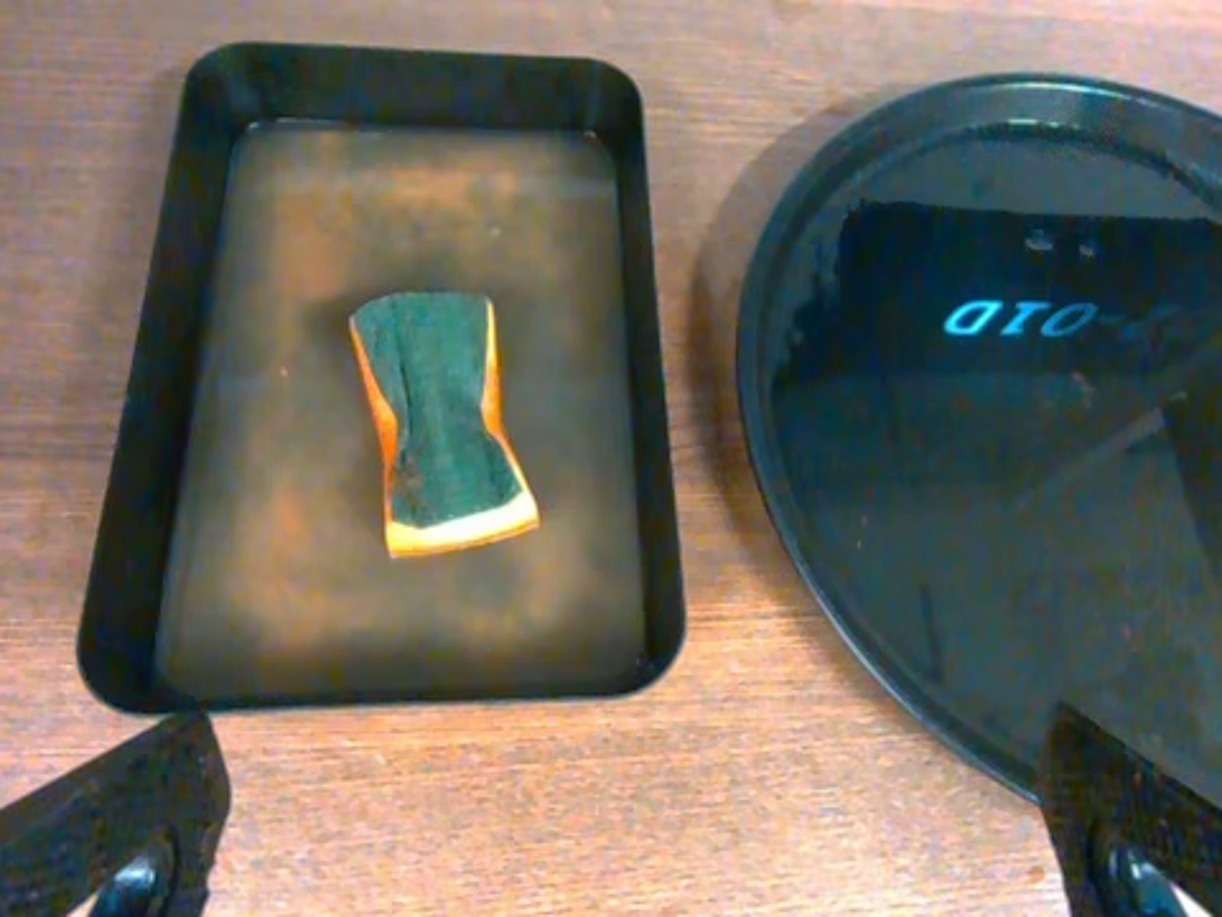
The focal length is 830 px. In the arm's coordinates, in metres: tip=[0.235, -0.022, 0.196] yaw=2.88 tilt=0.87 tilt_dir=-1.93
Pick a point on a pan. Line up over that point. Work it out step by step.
Pan: pixel (154, 459)
Going straight down, the gripper lands at: (565, 793)
Offset right in the picture ≈ -0.151 m
Offset up in the picture ≈ 0.108 m
Picture right, in the arm's axes = (cos(yaw), sin(yaw)) = (cos(2.88), sin(2.88)) = (-0.966, 0.259)
Picture up, in the arm's axes = (-sin(yaw), cos(yaw)) = (-0.259, -0.966)
Move = offset right × picture right + offset up × picture up = -0.151 × (-0.966, 0.259) + 0.108 × (-0.259, -0.966) = (0.118, -0.143) m
Target = tip + move = (0.235, -0.022) + (0.118, -0.143) = (0.353, -0.165) m
Distance to move = √(0.118² + (-0.143)²) = 0.185 m
Lined up to begin with (within 0.02 m)? 0.185 ≥ 0.02, so no
